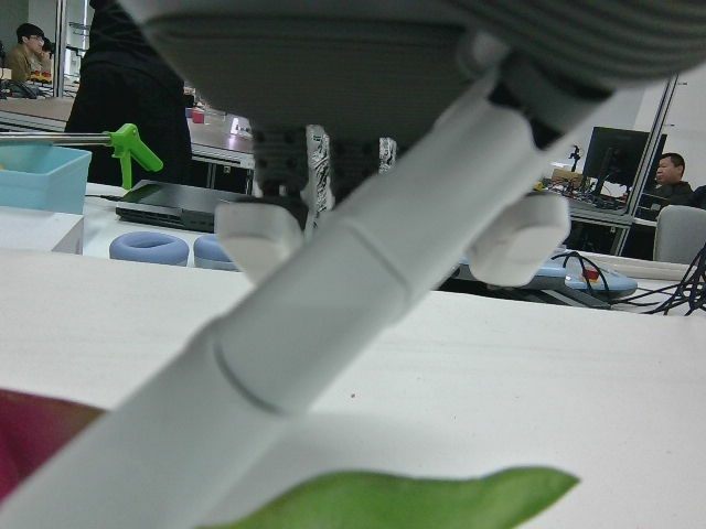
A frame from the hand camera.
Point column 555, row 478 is 0 mm above the work surface.
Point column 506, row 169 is 152 mm above the work surface.
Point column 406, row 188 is 147 mm above the work surface.
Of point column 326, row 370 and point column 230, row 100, point column 230, row 100 is higher.
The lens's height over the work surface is 156 mm.
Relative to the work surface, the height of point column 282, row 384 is 120 mm.
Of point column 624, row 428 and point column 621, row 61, point column 621, row 61 is higher.
